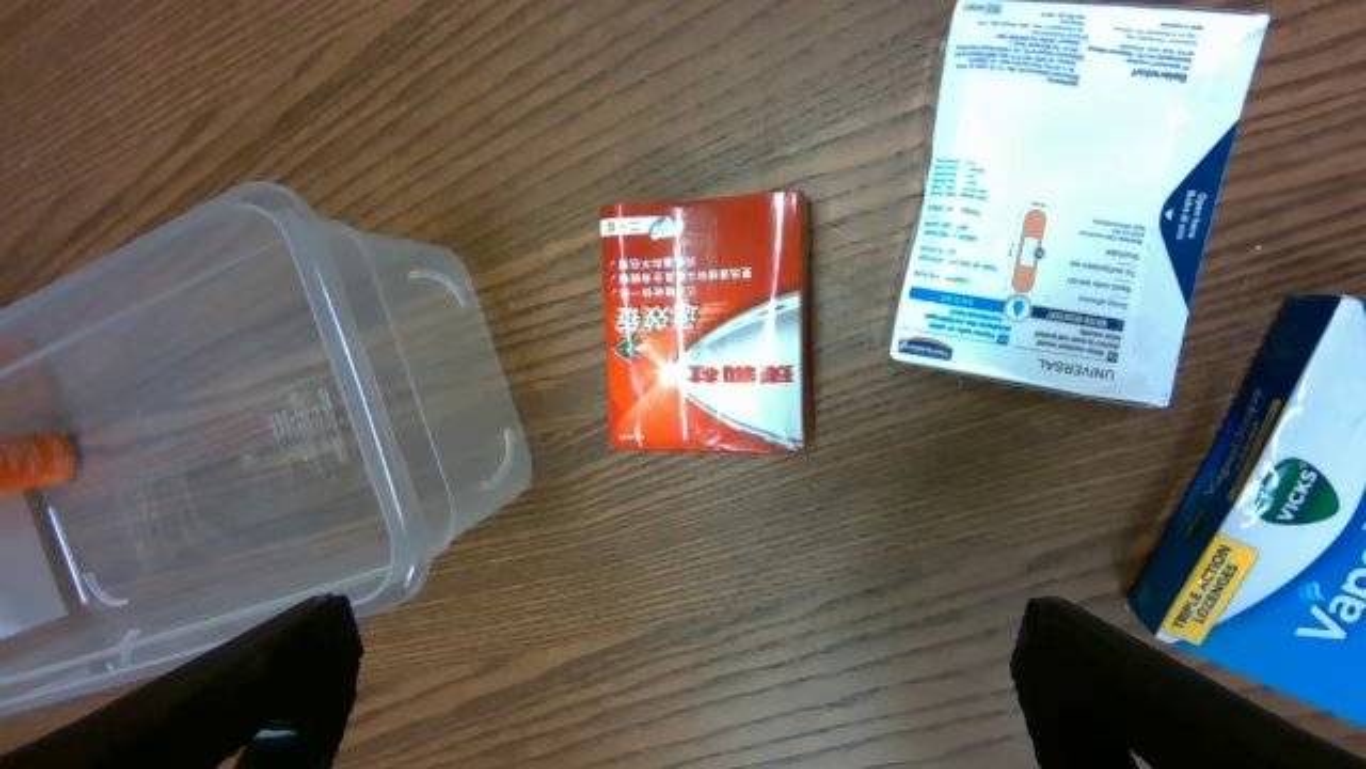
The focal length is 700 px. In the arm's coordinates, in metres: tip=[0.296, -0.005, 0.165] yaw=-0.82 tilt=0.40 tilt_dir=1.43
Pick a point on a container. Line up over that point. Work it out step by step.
Container: at (259, 362)
Where the gripper would land: (788, 435)
Gap right in the picture: about -0.257 m
Gap up in the picture: about 0.014 m
Picture right, in the arm's axes = (cos(yaw), sin(yaw)) = (cos(-0.82), sin(-0.82)) = (0.682, -0.731)
Picture up, in the arm's axes = (-sin(yaw), cos(yaw)) = (0.731, 0.682)
Move = gap right * picture right + gap up * picture up = -0.257 * (0.682, -0.731) + 0.014 * (0.731, 0.682) = (-0.165, 0.197) m
New position = tip + move = (0.296, -0.005) + (-0.165, 0.197) = (0.131, 0.192) m
Distance to move = sqrt((-0.165)^2 + 0.197^2) = 0.257 m
Lined up before moving (within 0.02 m)? 0.257 >= 0.02, so no
